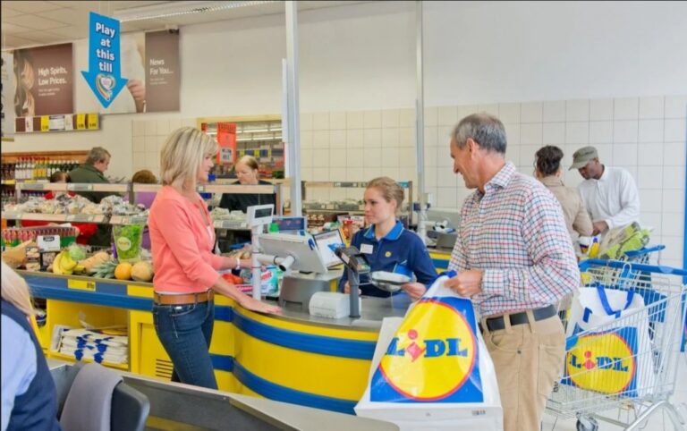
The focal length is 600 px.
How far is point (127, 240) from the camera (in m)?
4.336
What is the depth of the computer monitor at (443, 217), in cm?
673.6
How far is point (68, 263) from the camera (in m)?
4.488
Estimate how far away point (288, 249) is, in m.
3.096
